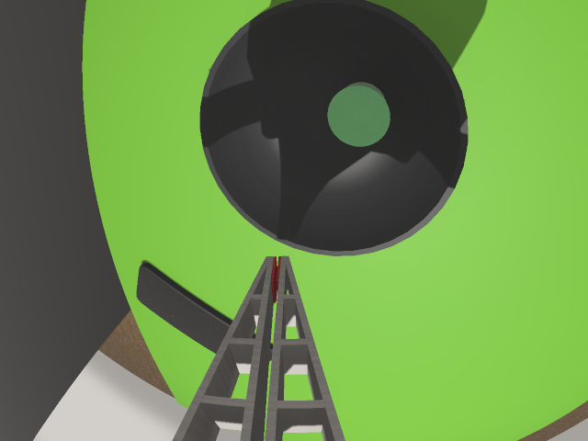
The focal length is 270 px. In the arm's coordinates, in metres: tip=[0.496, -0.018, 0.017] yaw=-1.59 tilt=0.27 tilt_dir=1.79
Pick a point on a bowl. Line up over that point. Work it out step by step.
Bowl: at (294, 140)
Where the gripper would land: (290, 241)
Offset right in the image ≈ -0.005 m
Offset up in the image ≈ 0.042 m
Image right, in the arm's axes = (cos(yaw), sin(yaw)) = (cos(-1.59), sin(-1.59)) = (-0.019, -1.000)
Image up, in the arm's axes = (-sin(yaw), cos(yaw)) = (1.000, -0.019)
Move = offset right · image right + offset up · image up = -0.005 · (-0.019, -1.000) + 0.042 · (1.000, -0.019) = (0.042, 0.004) m
Target = tip + move = (0.496, -0.018) + (0.042, 0.004) = (0.538, -0.014) m
Length of the move = √(0.042² + 0.004²) = 0.042 m
Lined up before moving (within 0.02 m)? 0.042 ≥ 0.02, so no
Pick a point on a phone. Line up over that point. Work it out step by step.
Phone: at (182, 309)
Where the gripper would land: (290, 241)
Offset right in the image ≈ -0.125 m
Offset up in the image ≈ -0.122 m
Image right, in the arm's axes = (cos(yaw), sin(yaw)) = (cos(-1.59), sin(-1.59)) = (-0.019, -1.000)
Image up, in the arm's axes = (-sin(yaw), cos(yaw)) = (1.000, -0.019)
Move = offset right · image right + offset up · image up = -0.125 · (-0.019, -1.000) + (-0.122) · (1.000, -0.019) = (-0.120, 0.127) m
Target = tip + move = (0.496, -0.018) + (-0.120, 0.127) = (0.376, 0.109) m
Length of the move = √((-0.120)² + 0.127²) = 0.175 m
Lined up before moving (within 0.02 m)? 0.175 ≥ 0.02, so no
